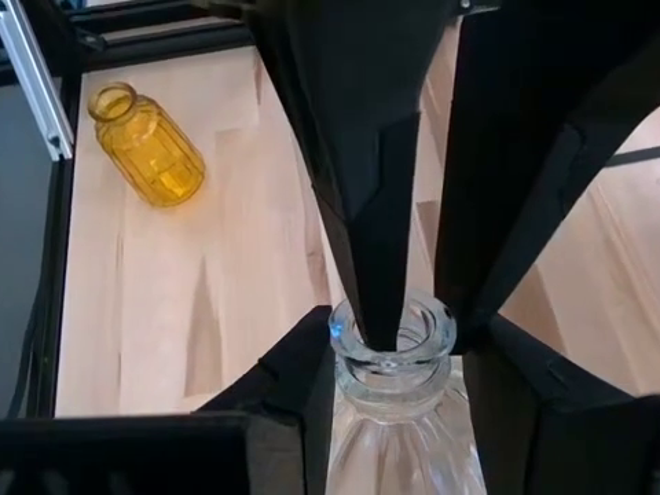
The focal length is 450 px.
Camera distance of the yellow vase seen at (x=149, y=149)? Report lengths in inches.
14.1 inches.
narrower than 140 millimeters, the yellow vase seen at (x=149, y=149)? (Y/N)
Y.
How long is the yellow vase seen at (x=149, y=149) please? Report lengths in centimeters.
10.9 centimeters.
